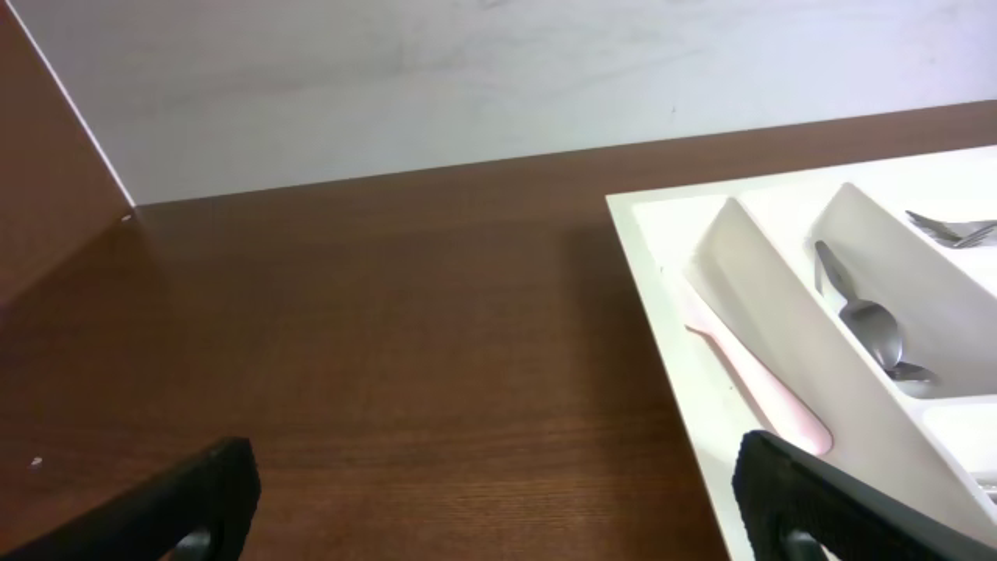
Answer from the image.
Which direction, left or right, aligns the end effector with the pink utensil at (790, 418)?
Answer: It's right for the pink utensil at (790, 418).
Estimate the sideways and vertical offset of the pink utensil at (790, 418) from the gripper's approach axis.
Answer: Go 15.7 cm right and 11.3 cm down.
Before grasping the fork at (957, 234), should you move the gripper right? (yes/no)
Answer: yes
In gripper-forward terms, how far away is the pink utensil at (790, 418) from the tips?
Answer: 14.0 cm more.
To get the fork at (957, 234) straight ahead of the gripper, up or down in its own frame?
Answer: Go down.
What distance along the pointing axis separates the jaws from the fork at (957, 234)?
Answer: Around 27.3 cm forward.
